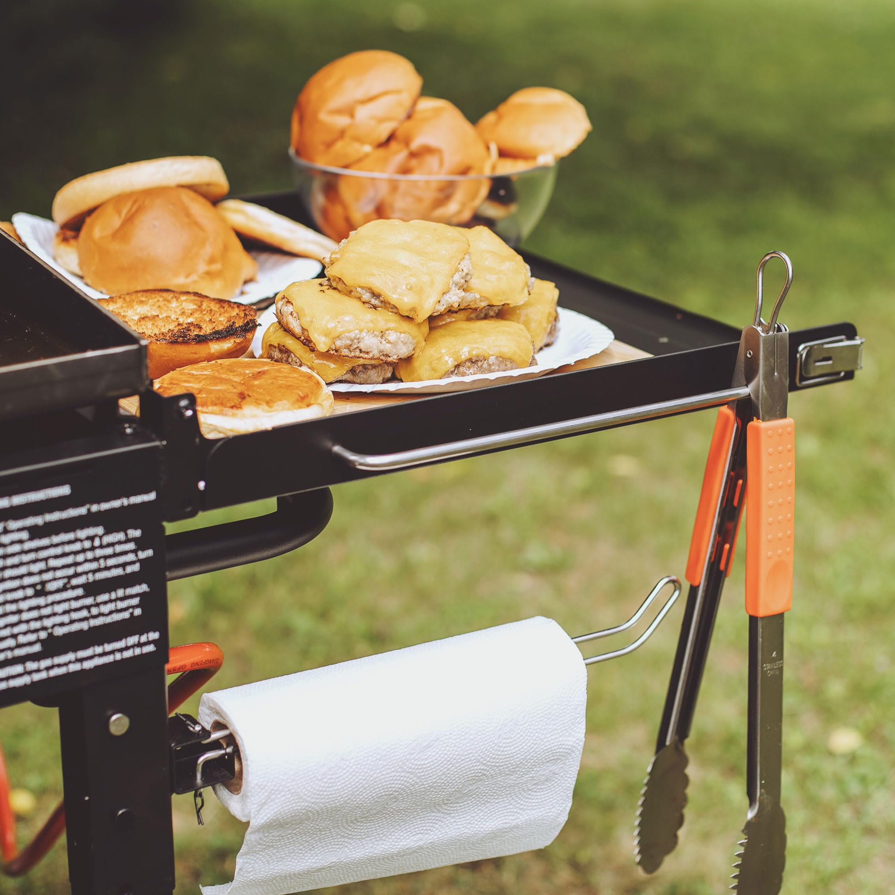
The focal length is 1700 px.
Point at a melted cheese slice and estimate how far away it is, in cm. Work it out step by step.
Location: (341, 315)
Opposite edges: (276, 299), (425, 334)
Apparent span = √((425 − 276)² + (334 − 299)²) = 153 px
Physical span ≈ 9.4 cm
Depth = focal length × physical span / apparent span = 1700 × 9.4 / 153 = 104.4 cm
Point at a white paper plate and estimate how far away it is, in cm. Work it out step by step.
Location: (549, 357)
Opposite edges: (257, 354), (611, 341)
Apparent span = √((611 − 257)² + (354 − 341)²) = 354 px
Physical span ≈ 23.9 cm
Depth = focal length × physical span / apparent span = 1700 × 23.9 / 354 = 114.8 cm
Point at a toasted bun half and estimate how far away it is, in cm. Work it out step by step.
Location: (248, 394)
Opposite edges: (155, 388), (332, 399)
Apparent span = √((332 − 155)² + (399 − 388)²) = 177 px
Physical span ≈ 10.5 cm
Depth = focal length × physical span / apparent span = 1700 × 10.5 / 177 = 100.8 cm
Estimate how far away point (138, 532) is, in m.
0.942
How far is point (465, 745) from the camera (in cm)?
106.2
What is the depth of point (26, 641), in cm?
92.5
